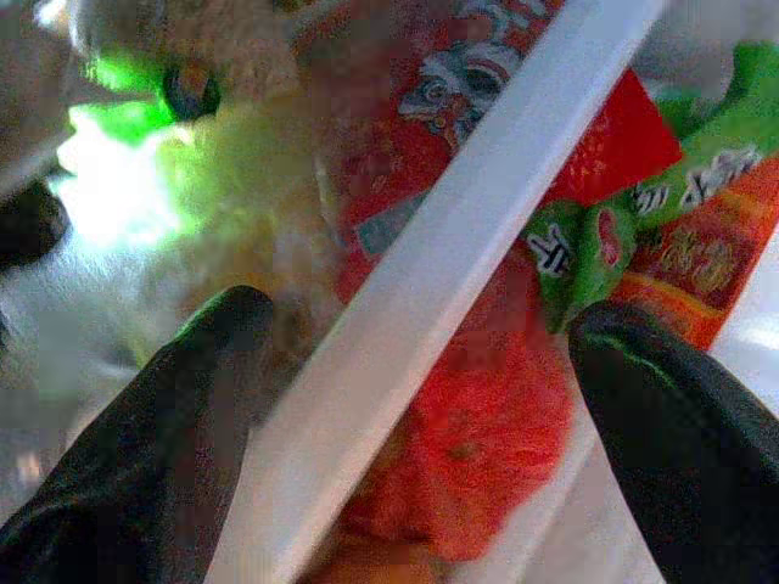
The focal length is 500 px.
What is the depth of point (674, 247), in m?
0.263
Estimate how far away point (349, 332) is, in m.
0.123
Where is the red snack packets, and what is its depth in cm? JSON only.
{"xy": [487, 427], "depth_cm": 21.6}
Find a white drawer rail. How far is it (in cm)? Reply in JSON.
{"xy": [450, 256], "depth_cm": 12.7}
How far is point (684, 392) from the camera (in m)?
0.067
